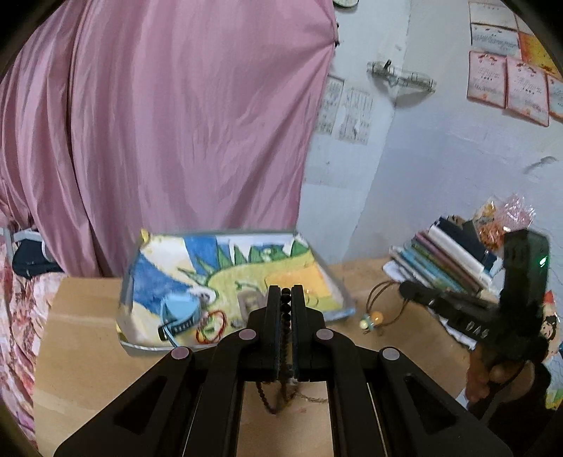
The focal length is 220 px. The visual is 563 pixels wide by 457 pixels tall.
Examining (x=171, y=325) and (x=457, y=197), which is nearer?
(x=171, y=325)

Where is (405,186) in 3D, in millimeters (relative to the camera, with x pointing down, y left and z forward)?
(-257, -622, 946)

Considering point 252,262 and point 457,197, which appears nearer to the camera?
point 252,262

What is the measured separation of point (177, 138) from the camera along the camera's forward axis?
2.131ft

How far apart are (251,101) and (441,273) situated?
803mm

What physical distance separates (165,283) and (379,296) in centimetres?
41.8

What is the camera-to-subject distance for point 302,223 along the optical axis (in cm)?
112.7

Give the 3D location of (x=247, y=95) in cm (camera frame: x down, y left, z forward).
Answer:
(-49.9, 12.4, 63.9)

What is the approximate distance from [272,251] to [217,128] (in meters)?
0.514

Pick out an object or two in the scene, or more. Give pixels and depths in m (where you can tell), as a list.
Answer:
- blue watch [179, 309]: 0.257 m
- small flower charm [369, 321]
- black bead necklace [286, 309]
- shallow tray [347, 311]: 0.308 m
- red bracelet [211, 327]

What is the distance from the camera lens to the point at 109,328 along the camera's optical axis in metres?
0.220

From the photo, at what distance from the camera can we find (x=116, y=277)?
735 mm

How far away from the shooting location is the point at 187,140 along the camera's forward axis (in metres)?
0.666

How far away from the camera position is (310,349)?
6.9 cm

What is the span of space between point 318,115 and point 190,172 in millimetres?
592

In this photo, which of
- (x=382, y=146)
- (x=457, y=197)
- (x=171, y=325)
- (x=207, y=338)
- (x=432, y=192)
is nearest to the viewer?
(x=171, y=325)

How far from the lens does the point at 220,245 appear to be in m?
0.434

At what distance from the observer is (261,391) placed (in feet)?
0.707
